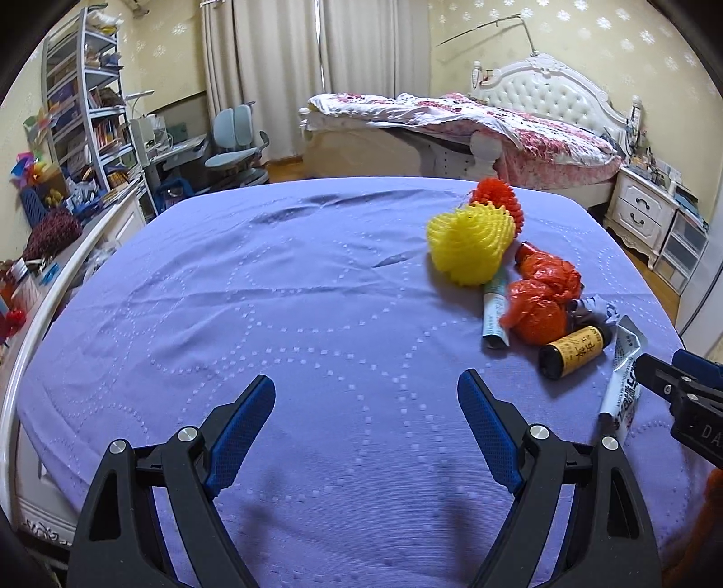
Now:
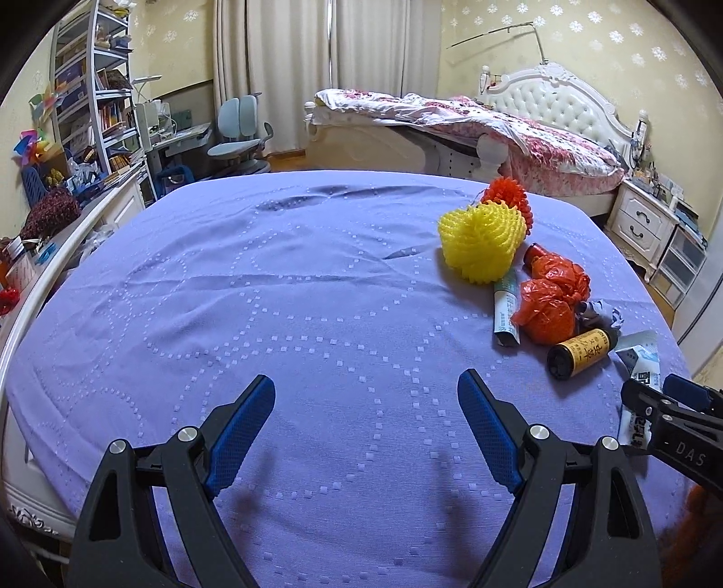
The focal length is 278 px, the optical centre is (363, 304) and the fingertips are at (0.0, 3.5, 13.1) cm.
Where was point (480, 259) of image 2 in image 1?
[467, 263]
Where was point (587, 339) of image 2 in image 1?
[578, 337]
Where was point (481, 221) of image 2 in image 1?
[466, 225]
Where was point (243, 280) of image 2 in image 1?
[239, 295]
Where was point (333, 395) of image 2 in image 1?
[323, 403]
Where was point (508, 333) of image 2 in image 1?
[496, 336]
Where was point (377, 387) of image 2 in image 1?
[366, 395]
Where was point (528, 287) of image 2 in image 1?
[516, 289]
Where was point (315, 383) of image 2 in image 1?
[307, 392]
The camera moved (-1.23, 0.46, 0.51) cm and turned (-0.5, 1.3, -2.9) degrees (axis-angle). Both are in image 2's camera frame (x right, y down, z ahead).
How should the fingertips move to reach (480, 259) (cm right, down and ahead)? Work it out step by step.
Match in image 1: (467, 263)
Lens distortion: too large to triangulate
Depth ~ 18.6 cm
Right of the camera ~ 8.4 cm
Down from the camera ~ -3.2 cm
Offset = (right, down, depth) - fingertips = (8.4, -3.2, 18.6) - (0.0, 3.5, 13.1) = (8.4, -6.7, 5.5) cm
Is that point where the fingertips would close? no
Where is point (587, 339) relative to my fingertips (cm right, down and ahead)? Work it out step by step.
Match in image 1: (578, 337)
Lens distortion: too large to triangulate
Depth ~ 13.7 cm
Right of the camera ~ 14.6 cm
Down from the camera ~ 2.3 cm
Offset = (right, down, depth) - fingertips = (14.6, 2.3, 13.7) - (0.0, 3.5, 13.1) = (14.6, -1.2, 0.6) cm
Is that point where the fingertips would close? no
